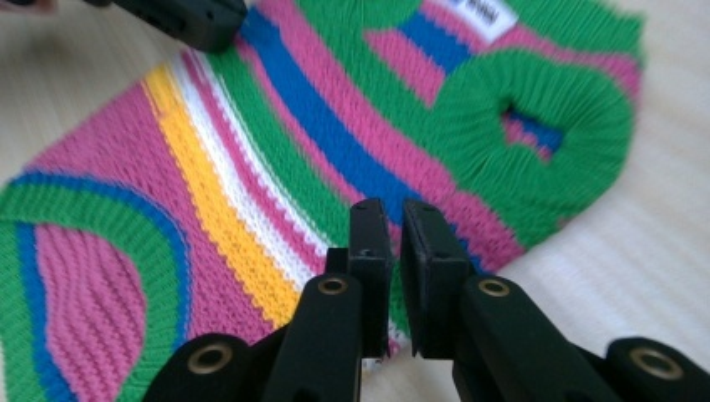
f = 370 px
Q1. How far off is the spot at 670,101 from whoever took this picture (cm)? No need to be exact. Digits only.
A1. 13

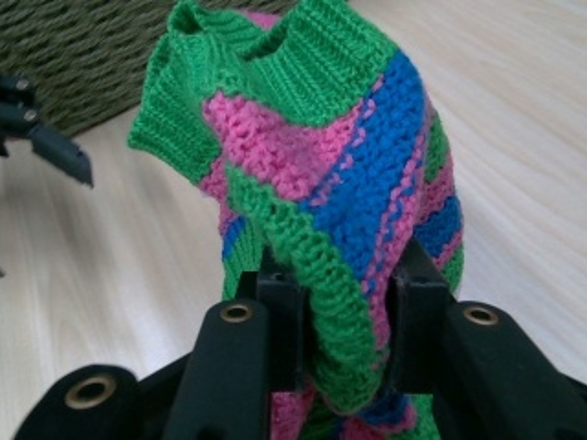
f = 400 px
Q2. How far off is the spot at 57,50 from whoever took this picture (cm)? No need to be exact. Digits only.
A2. 29

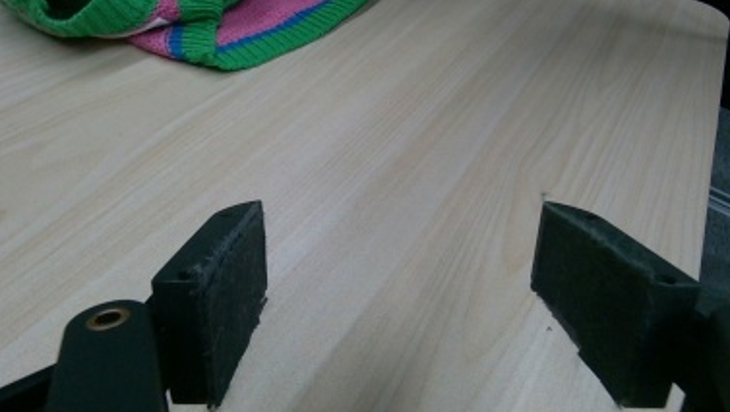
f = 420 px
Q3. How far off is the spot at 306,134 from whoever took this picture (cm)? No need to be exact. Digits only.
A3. 20

